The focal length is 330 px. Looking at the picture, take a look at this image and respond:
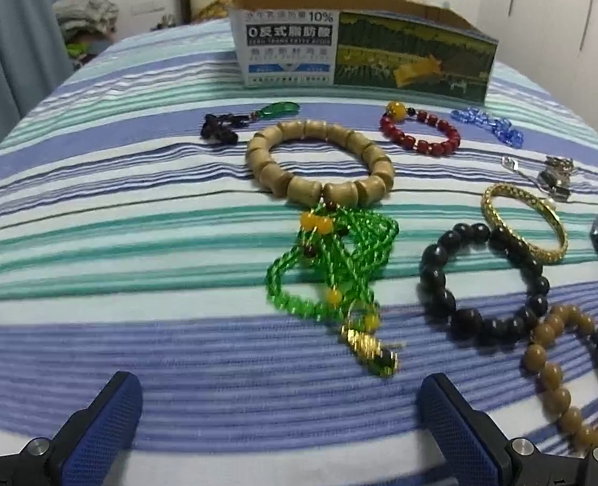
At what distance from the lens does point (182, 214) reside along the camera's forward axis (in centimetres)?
16.4

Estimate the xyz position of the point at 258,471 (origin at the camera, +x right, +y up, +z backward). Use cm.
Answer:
(-1.2, -7.1, -8.4)

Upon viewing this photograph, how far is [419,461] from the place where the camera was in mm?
87

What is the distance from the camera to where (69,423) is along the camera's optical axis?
63 mm

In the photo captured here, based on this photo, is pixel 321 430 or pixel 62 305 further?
pixel 62 305

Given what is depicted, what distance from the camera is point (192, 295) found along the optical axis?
0.426 ft

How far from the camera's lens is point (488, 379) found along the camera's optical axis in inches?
4.22

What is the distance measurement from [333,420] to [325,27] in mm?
298

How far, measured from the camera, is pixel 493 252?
15.7 cm

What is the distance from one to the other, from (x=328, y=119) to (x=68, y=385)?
0.239 metres

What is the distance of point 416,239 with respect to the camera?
159mm

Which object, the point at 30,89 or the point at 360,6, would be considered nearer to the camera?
the point at 360,6

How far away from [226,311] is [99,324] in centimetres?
5.6

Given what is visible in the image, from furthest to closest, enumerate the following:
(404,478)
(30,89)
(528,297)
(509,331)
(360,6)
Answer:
1. (30,89)
2. (360,6)
3. (528,297)
4. (509,331)
5. (404,478)

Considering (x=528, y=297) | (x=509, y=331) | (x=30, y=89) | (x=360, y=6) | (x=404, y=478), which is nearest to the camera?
(x=404, y=478)

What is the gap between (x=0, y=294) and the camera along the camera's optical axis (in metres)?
0.122

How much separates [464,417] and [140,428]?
105 millimetres

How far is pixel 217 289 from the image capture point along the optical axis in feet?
0.435

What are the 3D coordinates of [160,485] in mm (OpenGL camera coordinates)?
(-44, -76, -77)

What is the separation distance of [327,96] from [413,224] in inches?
6.72

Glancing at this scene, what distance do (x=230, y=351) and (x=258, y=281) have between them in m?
0.033

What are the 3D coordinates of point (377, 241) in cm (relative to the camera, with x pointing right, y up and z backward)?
(3.5, 0.1, -14.7)

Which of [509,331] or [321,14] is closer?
[509,331]
